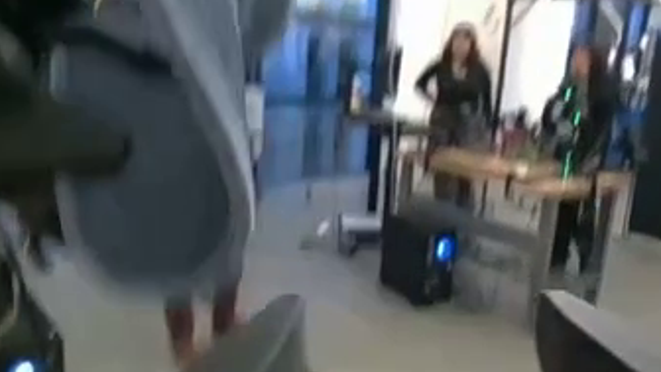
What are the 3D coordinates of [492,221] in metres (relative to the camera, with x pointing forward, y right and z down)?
(3.822, 0.987, 0.214)

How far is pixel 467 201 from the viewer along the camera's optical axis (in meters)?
4.102

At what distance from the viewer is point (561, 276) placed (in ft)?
12.484

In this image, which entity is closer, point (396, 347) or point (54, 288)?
point (396, 347)

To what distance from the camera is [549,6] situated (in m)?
4.640

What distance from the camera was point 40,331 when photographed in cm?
216.8

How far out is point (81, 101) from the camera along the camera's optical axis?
24.2 cm

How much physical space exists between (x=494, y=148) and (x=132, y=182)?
4015 mm

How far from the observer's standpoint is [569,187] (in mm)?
3354

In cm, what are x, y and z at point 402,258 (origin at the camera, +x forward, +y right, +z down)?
(400.5, 45.7, 45.9)

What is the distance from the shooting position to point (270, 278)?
4233mm

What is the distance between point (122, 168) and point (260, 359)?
0.559ft

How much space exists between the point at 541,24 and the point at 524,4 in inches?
11.52

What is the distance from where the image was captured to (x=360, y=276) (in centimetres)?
433.2

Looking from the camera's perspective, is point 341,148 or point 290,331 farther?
point 341,148

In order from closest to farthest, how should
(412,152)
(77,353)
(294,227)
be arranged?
(77,353) < (412,152) < (294,227)

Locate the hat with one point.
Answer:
(189, 65)

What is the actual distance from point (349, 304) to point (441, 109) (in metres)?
1.738
